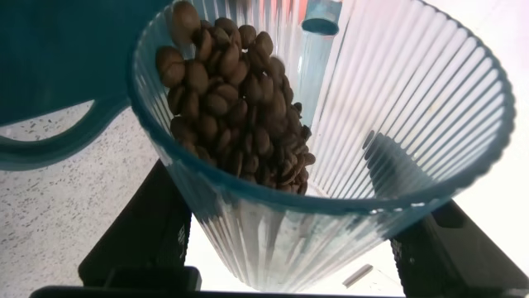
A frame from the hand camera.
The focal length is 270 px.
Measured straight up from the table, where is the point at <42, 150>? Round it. Its height is 3 inches.
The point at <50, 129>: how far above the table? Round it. It's 0 inches up.
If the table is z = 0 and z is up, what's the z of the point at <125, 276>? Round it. Its height is 5 inches.
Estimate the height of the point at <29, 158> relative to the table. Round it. It's 3 inches up.
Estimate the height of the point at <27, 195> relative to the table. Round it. It's 0 inches up.
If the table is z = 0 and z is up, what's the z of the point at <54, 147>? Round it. It's 3 inches up.
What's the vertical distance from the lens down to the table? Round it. The camera is at 6 inches.
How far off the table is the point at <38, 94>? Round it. Its height is 3 inches.
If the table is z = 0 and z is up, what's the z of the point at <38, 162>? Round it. It's 3 inches up.
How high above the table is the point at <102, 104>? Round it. Its height is 3 inches.
